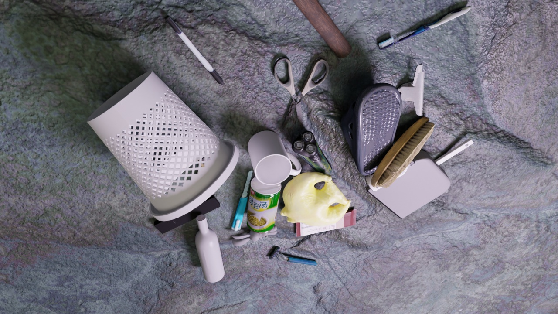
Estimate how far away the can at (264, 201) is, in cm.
89.5
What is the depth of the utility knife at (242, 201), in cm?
91.4
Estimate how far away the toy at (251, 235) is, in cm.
97.2
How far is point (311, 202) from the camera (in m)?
0.890
